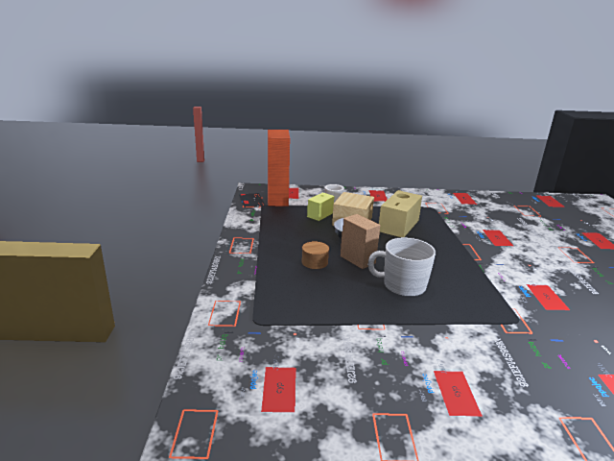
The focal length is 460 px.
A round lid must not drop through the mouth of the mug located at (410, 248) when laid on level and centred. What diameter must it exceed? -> 8.2 cm
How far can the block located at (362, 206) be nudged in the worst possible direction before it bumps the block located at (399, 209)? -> 2.9 cm
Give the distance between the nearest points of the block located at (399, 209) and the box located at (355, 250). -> 11.9 cm
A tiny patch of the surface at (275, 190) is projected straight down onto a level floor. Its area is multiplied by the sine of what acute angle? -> 0°
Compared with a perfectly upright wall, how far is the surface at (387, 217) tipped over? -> 0°
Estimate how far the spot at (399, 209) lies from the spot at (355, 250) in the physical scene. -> 17.3 cm
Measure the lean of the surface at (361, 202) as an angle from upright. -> 90°
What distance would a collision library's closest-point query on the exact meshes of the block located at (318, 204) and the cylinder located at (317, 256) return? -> 17.0 cm
